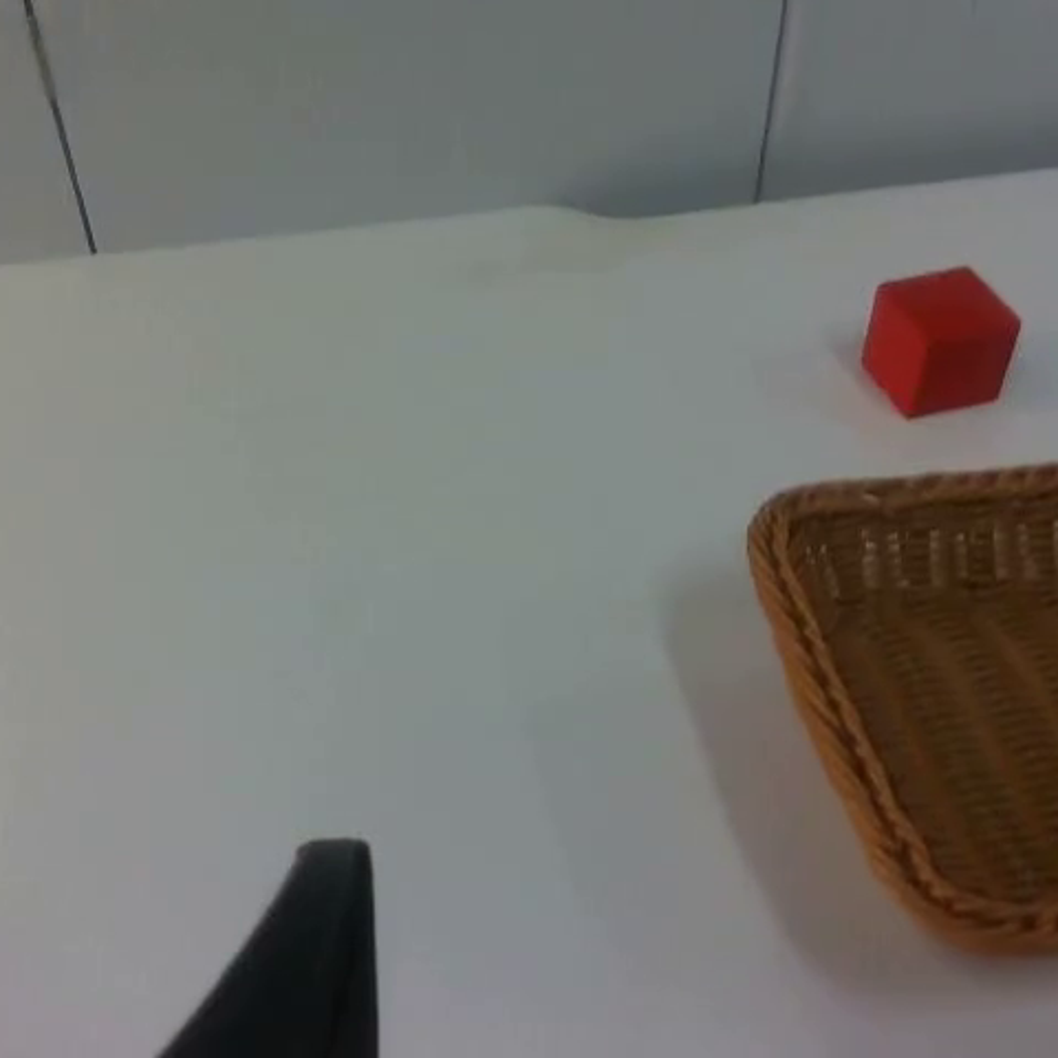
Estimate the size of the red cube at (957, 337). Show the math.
Real size ≈ 7.0 cm
Edges: (866, 355), (1019, 326)
Size in the image = √((1019 - 866)² + (355 - 326)²) = 156 px
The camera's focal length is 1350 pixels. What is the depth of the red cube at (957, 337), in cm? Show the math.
Depth = focal length × real size / size in the image = 1350 × 7.0 / 156 = 60.6 cm
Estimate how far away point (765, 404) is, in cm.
67.0
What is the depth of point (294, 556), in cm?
60.5
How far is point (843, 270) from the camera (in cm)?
75.1
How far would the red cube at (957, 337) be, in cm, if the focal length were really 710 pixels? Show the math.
Depth = focal length × real size / size in the image = 710 × 7.0 / 156 = 31.9 cm
